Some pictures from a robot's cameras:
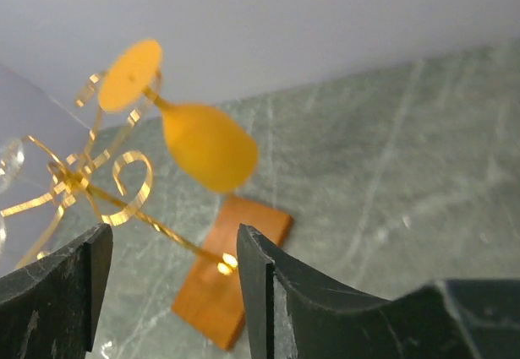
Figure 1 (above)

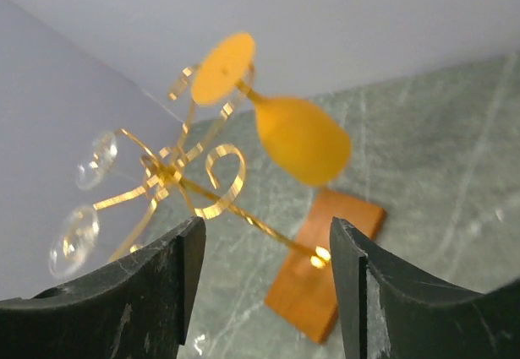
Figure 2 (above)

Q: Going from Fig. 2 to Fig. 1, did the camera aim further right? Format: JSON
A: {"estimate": "yes"}
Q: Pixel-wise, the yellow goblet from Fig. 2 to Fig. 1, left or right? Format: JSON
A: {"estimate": "left"}
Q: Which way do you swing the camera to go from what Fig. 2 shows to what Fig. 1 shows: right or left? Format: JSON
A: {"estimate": "right"}
